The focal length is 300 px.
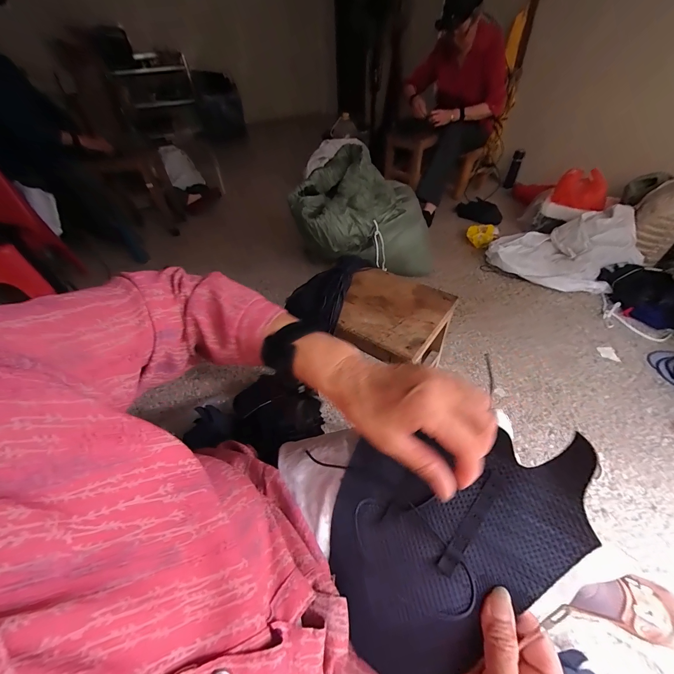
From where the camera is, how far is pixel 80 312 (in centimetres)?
21.4

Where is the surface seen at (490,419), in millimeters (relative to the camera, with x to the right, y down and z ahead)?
(115, 61, 223)

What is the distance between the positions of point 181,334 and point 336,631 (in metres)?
0.288

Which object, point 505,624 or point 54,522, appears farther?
point 505,624

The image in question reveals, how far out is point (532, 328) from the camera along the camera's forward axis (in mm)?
1123

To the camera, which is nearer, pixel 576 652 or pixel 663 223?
pixel 576 652

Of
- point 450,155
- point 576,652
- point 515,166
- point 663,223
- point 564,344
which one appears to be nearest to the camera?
point 576,652

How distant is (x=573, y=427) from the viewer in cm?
87.2

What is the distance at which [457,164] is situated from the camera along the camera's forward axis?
1.743 m

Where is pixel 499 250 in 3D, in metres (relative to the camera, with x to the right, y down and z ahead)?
(0.730, -0.389, 1.345)

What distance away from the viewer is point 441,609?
241 millimetres

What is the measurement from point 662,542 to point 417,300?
0.784 meters

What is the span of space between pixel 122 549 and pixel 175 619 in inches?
2.03

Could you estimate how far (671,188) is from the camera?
1.184 meters

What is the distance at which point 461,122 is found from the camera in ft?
4.971

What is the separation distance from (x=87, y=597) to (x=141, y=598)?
0.028 m

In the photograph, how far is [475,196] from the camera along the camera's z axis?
1867mm

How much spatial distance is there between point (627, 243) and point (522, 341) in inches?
28.34

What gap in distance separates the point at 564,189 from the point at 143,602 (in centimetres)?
202.3

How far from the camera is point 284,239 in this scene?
177.2 cm

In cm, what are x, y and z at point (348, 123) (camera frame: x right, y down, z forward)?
(6.8, -127.6, 178.5)

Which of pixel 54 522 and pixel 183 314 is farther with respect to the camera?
pixel 183 314

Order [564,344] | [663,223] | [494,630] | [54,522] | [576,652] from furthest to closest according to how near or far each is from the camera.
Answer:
[663,223] > [564,344] > [576,652] > [494,630] > [54,522]
